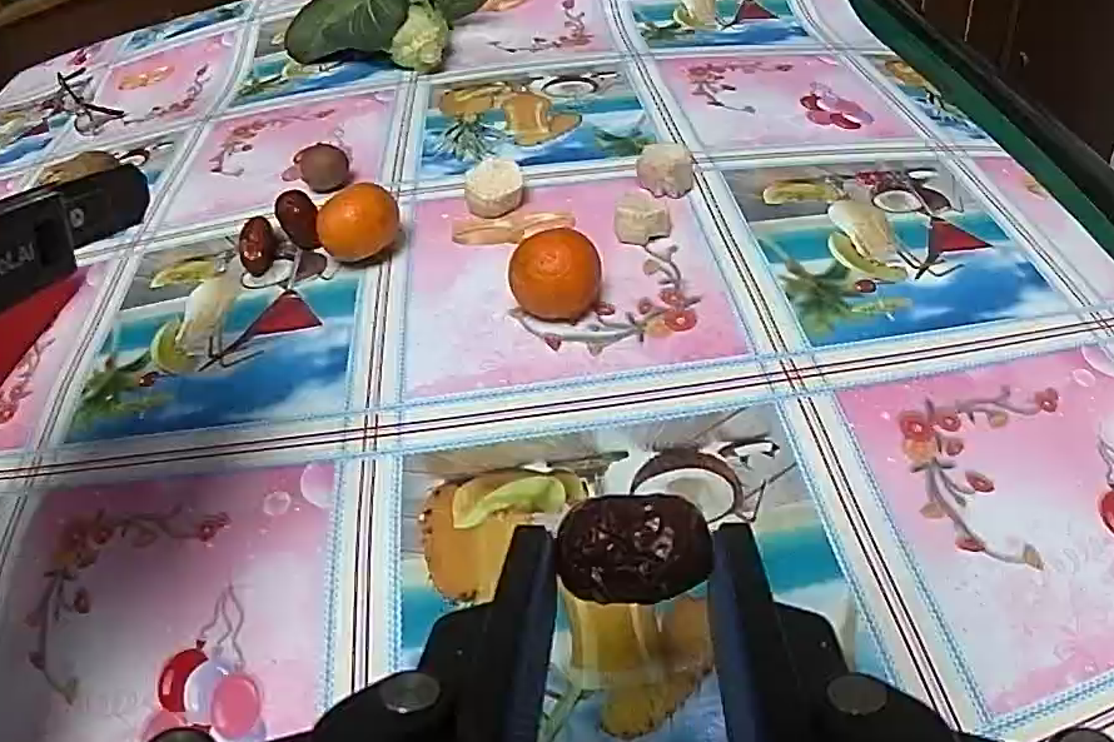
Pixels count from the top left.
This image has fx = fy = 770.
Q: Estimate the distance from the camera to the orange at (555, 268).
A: 10.1 inches
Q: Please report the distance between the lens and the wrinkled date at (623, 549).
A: 4.5 inches
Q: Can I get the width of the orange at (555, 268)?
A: 1.2 inches
